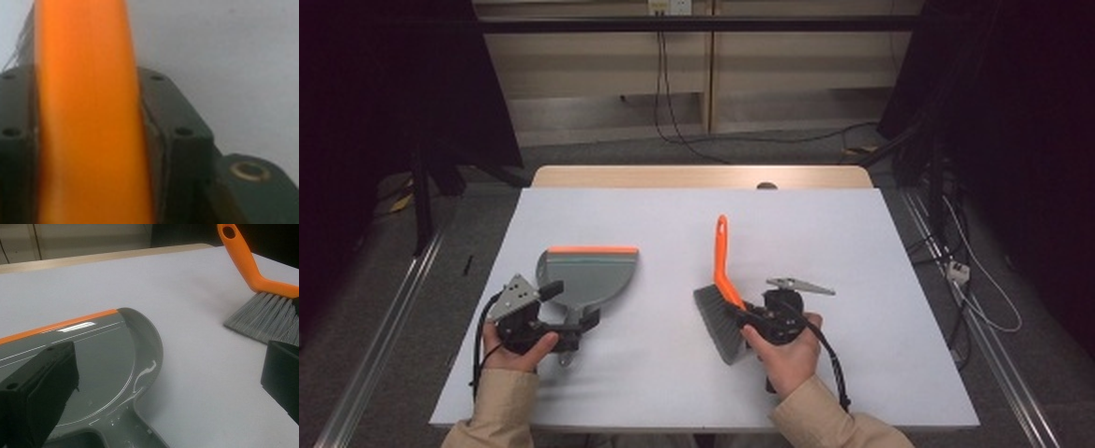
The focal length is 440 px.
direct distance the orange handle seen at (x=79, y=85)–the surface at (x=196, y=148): 25 mm
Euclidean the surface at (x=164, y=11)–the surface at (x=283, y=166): 69 mm
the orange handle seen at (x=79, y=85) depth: 87 mm
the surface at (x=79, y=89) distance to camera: 87 mm
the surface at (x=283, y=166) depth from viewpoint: 130 mm
